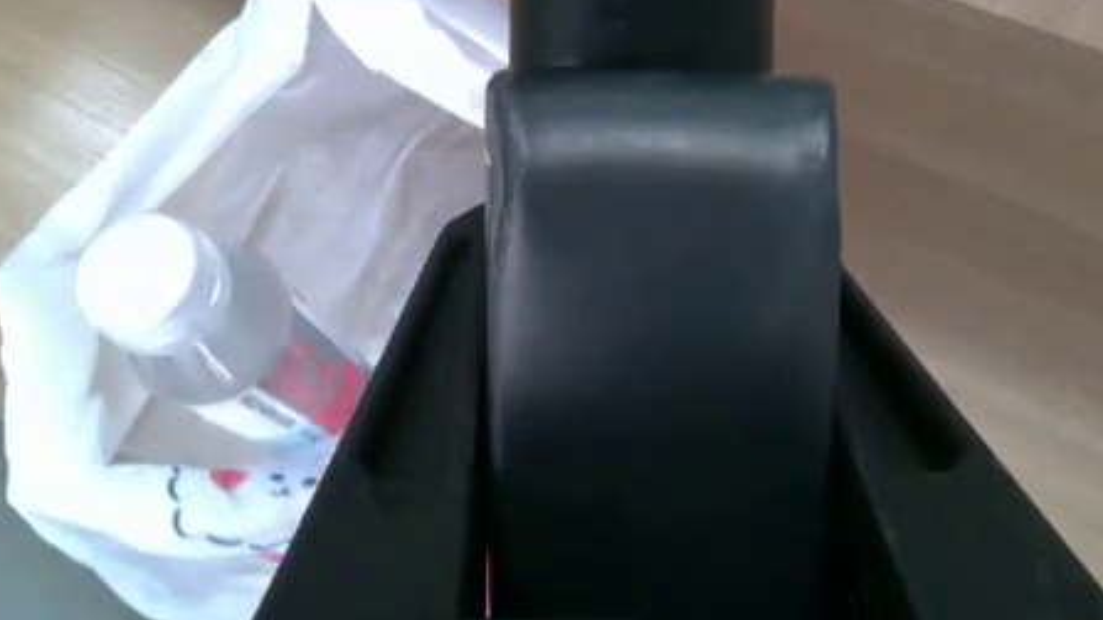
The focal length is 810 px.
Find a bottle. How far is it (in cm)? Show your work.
Location: (183, 300)
Opposite edges: (185, 404), (254, 253)
Size in pixels = √((254 − 185)² + (404 − 253)²) = 166 px
Physical size ≈ 5.4 cm
Distance = focal length × physical size ÷ size in pixels = 810 × 5.4 ÷ 166 = 26.3 cm
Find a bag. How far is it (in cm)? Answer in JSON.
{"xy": [302, 149], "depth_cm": 46.3}
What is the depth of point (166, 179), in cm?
42.8
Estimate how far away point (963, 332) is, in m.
0.413
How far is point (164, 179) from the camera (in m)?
0.427
